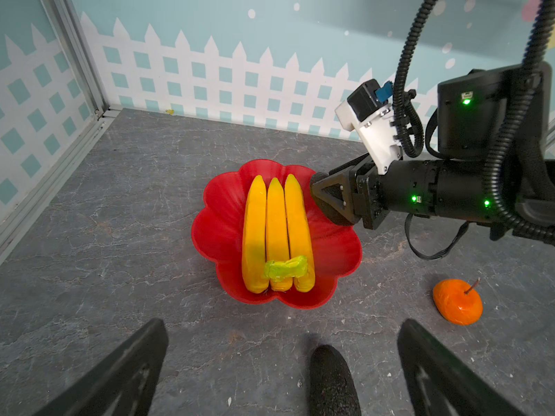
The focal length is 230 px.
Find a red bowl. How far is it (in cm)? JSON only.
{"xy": [217, 227], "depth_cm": 35.5}
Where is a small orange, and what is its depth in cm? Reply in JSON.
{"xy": [458, 301], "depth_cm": 33.4}
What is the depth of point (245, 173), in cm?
41.2
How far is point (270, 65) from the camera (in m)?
0.530
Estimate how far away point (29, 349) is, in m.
0.251
